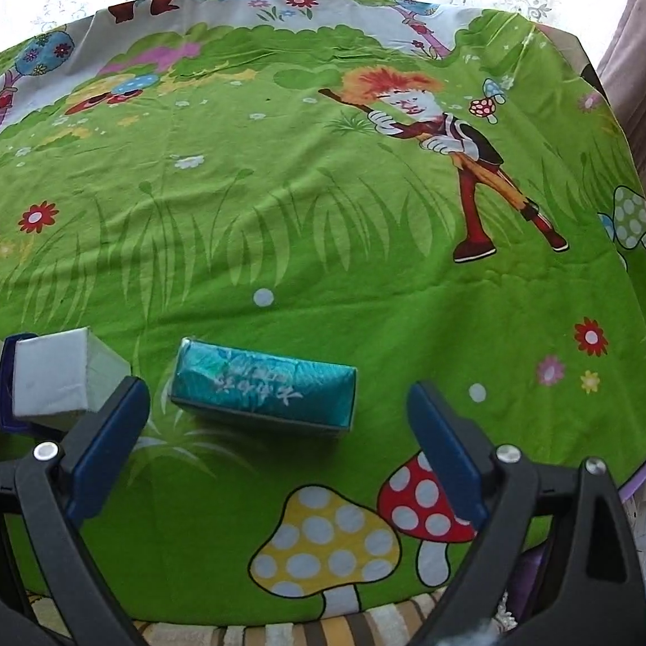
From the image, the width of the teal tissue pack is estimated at 2.5 cm.
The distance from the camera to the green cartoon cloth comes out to 20.5 cm.
